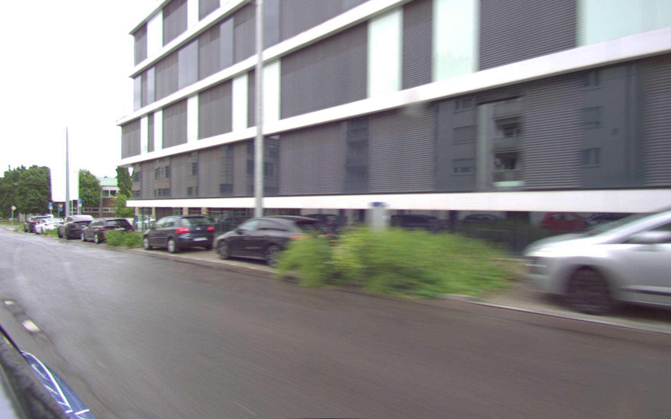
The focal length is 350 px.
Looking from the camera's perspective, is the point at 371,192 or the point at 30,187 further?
the point at 30,187

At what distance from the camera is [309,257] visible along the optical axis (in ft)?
25.4

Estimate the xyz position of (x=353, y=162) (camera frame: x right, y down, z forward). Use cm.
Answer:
(93, -181, 1405)

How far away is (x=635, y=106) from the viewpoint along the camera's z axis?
833 cm

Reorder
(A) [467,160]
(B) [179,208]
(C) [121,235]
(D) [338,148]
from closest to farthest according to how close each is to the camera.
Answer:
(A) [467,160], (D) [338,148], (C) [121,235], (B) [179,208]

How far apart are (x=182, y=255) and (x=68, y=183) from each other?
29.5 metres

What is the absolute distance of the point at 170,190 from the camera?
2509 centimetres

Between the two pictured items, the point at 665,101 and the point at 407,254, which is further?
the point at 665,101

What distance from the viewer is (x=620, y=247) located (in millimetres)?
4751

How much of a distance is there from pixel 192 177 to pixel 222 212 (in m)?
4.15

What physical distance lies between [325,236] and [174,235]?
27.5 feet

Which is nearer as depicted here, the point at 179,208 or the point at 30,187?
the point at 179,208

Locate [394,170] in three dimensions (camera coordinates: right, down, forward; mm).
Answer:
(2360, -1330, 12773)

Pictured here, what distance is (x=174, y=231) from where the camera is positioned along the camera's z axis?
1372 centimetres

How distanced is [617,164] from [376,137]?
23.8 ft

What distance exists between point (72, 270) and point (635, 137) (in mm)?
15241

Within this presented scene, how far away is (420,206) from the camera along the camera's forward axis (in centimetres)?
1175

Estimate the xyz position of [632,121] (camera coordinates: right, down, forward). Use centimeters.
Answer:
(729, -203, 841)

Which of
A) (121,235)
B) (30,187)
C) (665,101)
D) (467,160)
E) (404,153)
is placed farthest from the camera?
(30,187)

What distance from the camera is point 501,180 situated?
10648mm

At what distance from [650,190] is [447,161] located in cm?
503

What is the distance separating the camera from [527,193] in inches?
379

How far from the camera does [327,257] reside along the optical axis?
298 inches
